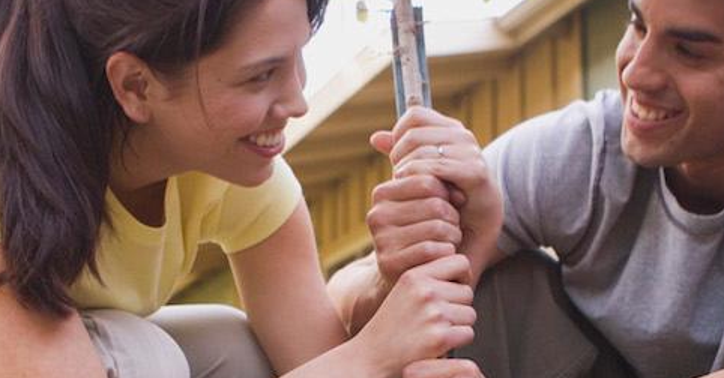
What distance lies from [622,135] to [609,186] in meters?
0.12

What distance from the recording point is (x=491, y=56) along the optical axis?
10231 mm

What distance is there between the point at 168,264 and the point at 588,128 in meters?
1.02

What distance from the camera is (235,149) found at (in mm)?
2728

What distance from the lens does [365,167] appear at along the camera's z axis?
1286 cm

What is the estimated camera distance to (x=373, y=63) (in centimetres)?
942

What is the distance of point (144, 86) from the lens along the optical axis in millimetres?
2696

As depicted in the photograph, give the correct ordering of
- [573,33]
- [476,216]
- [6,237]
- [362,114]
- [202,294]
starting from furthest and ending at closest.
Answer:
[202,294] > [362,114] > [573,33] > [476,216] > [6,237]

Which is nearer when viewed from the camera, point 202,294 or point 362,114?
point 362,114

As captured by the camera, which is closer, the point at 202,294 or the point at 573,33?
the point at 573,33

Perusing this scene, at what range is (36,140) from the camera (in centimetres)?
255

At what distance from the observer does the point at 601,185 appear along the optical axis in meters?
3.12

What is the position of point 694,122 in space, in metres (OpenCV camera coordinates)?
(0.68, -0.14, 2.88)

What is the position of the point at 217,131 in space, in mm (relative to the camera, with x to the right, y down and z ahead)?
(-284, -113, 2681)

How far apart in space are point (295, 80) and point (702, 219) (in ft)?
3.06

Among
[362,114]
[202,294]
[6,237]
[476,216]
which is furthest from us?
[202,294]

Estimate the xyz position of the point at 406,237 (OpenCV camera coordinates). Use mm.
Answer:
(87, 97, 2716)

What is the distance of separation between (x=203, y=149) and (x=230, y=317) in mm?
739

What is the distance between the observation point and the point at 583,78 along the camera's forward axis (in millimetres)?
9146

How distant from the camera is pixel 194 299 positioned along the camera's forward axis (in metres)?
16.7

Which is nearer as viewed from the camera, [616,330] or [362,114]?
[616,330]

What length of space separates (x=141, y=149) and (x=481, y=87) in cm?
821

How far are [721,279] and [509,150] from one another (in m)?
0.57
